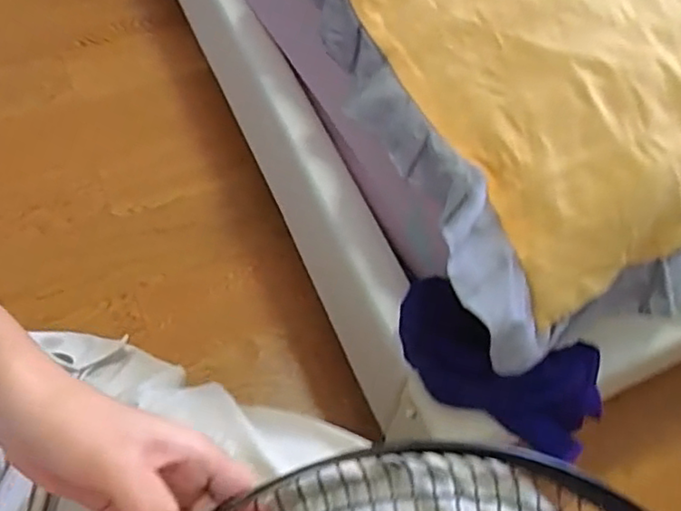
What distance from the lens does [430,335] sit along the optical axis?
1.485ft

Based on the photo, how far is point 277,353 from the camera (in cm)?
81.3

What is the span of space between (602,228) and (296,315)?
0.520 meters

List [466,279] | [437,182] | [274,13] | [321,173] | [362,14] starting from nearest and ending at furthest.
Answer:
[466,279], [437,182], [362,14], [321,173], [274,13]

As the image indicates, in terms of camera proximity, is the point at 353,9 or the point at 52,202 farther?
the point at 52,202

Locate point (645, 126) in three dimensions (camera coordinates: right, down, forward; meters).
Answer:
(0.192, -0.081, 0.378)

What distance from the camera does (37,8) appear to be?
3.704 feet

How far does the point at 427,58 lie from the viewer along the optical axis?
0.423m

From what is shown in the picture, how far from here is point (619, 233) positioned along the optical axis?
1.230 ft

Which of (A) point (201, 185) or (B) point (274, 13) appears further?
(A) point (201, 185)

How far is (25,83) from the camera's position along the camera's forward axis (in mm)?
1031

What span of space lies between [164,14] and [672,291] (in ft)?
3.095

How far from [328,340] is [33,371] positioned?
1.831ft

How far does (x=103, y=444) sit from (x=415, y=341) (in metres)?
0.259

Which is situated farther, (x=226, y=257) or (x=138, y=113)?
(x=138, y=113)

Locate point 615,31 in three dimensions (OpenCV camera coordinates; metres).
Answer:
(0.185, -0.151, 0.405)

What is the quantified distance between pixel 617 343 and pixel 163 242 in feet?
2.062

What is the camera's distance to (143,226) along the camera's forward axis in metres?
0.888

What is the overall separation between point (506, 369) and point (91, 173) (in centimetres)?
76.3

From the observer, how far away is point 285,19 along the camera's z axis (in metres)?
0.687

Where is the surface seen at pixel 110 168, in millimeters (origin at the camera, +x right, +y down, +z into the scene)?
(-355, -133, 938)

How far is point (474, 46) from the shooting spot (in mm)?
416

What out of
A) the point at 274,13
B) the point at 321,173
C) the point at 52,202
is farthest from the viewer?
the point at 52,202
